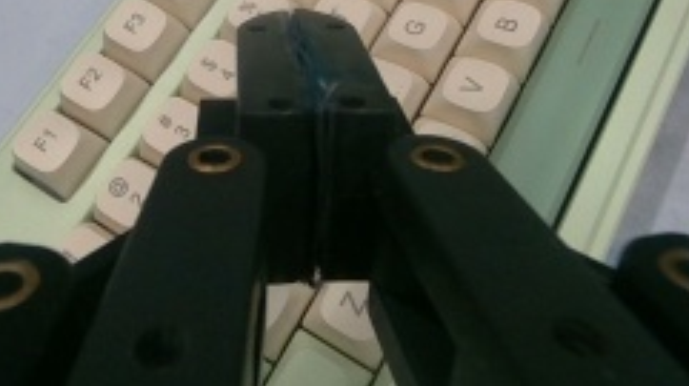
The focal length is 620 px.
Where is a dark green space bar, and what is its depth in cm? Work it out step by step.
Location: (567, 98)
Opposite edges: (559, 25), (629, 56)
Size in pixels = √((629 - 559)² + (56 - 25)²) = 77 px
True size ≈ 1.7 cm
Distance = focal length × true size / size in pixels = 620 × 1.7 / 77 = 13.7 cm
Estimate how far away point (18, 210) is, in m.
0.156
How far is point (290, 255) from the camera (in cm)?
8.8
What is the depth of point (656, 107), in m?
0.141
